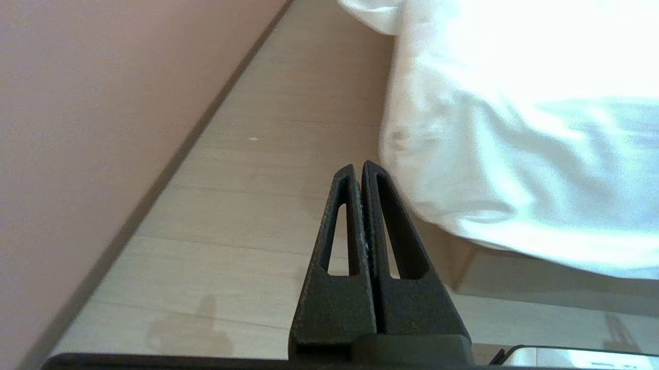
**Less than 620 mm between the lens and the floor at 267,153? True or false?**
False

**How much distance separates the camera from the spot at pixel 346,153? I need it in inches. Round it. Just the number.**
45

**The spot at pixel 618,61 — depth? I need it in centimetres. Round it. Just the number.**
40

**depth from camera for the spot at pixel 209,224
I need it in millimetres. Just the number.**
957

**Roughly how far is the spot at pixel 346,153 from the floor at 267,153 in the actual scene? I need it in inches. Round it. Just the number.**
11

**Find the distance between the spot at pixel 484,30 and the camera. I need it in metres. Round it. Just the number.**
0.46

